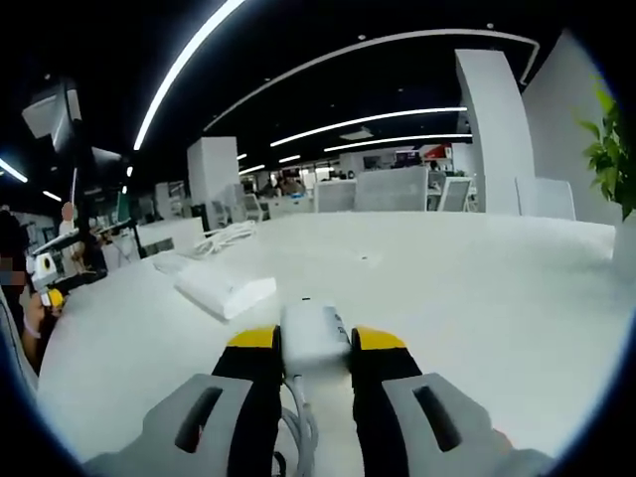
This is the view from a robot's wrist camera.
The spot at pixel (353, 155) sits 484.3 cm from the camera.
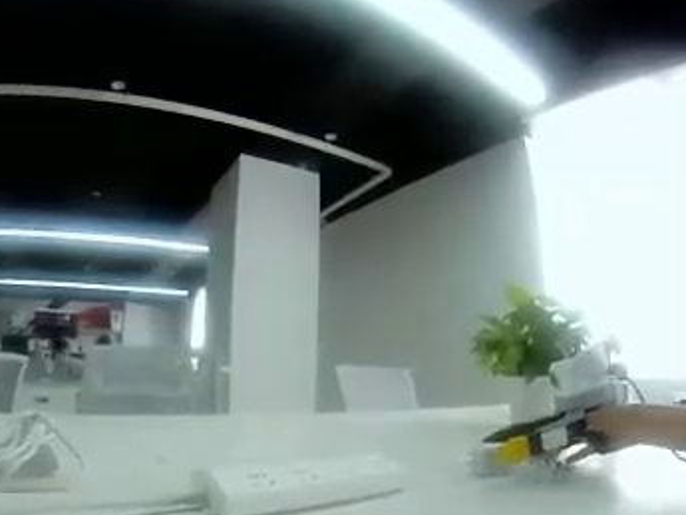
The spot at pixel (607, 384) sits 45.0 cm from the camera.
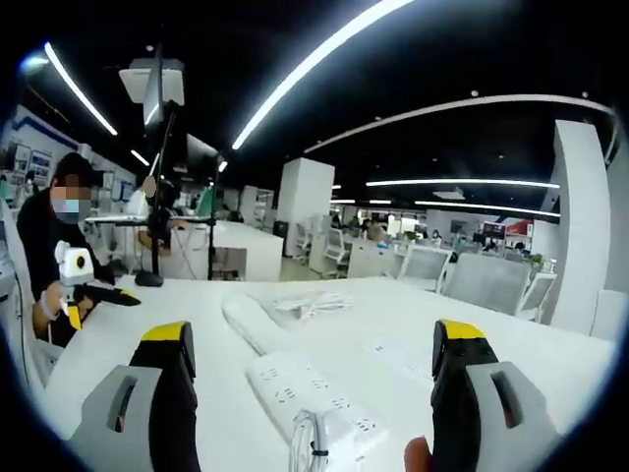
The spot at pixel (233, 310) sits 45.6 cm from the camera.
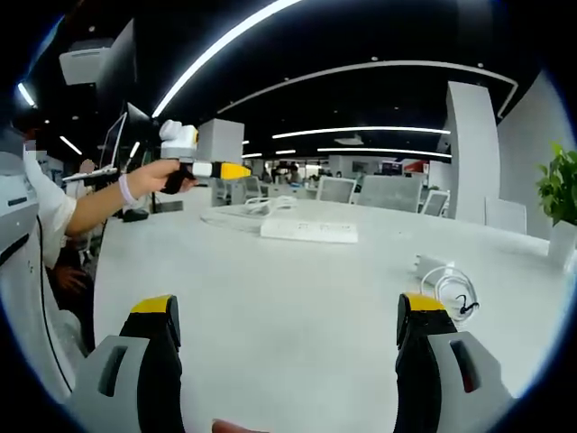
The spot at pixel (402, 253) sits 32.3 cm from the camera.
